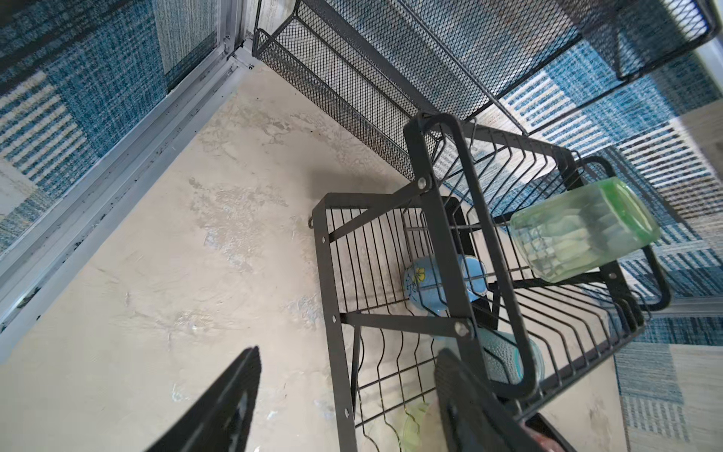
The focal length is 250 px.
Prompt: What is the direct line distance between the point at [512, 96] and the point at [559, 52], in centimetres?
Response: It comes to 7.6 centimetres.

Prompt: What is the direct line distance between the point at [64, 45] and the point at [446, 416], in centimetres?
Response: It comes to 38.2 centimetres.

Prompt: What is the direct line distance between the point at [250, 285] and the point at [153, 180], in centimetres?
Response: It comes to 17.2 centimetres.

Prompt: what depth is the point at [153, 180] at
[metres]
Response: Approximately 0.319 metres.

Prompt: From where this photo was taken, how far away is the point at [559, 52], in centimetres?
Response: Estimated at 35.3 centimetres.

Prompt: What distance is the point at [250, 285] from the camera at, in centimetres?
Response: That's 32.9 centimetres.

